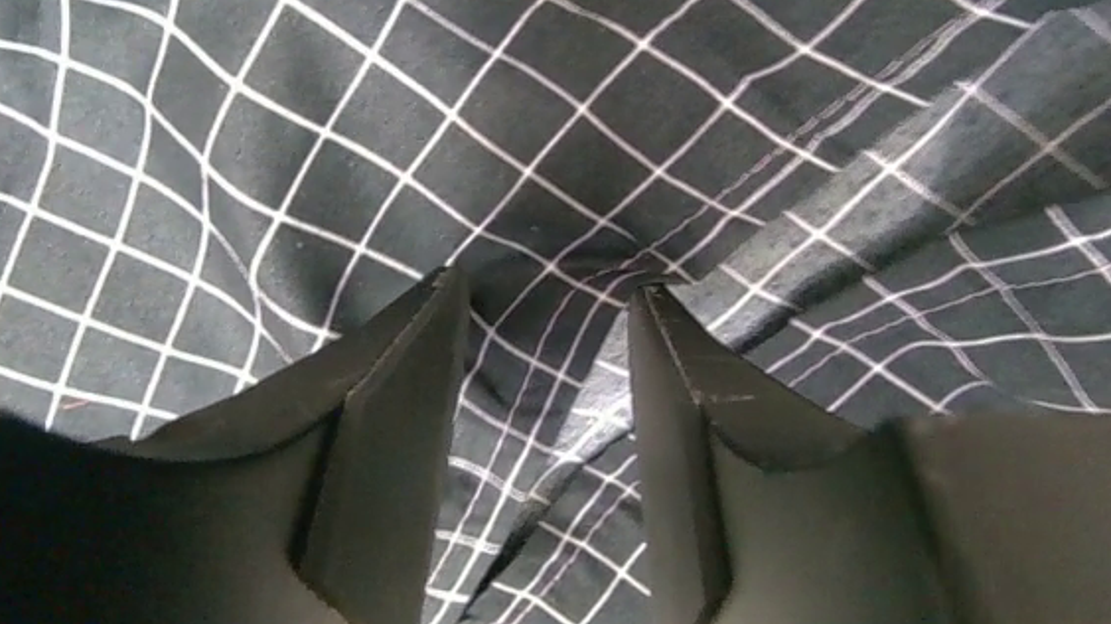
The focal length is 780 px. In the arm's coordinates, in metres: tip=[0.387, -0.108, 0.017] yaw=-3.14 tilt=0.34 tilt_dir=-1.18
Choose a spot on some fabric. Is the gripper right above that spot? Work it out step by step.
Fabric: at (804, 22)
Spot straight below the gripper: (542, 289)
Offset right in the picture ≈ 0.040 m
Offset up in the picture ≈ 0.055 m
Picture right, in the arm's axes = (cos(yaw), sin(yaw)) = (cos(-3.14), sin(-3.14)) = (-1.000, -0.002)
Picture up, in the arm's axes = (-sin(yaw), cos(yaw)) = (0.002, -1.000)
Move = offset right × picture right + offset up × picture up = 0.040 × (-1.000, -0.002) + 0.055 × (0.002, -1.000) = (-0.040, -0.055) m
Target = tip + move = (0.387, -0.108) + (-0.040, -0.055) = (0.347, -0.163) m
Distance to move = √((-0.040)² + (-0.055)²) = 0.068 m
Lined up (within 0.02 m)? 0.068 ≥ 0.02, so no
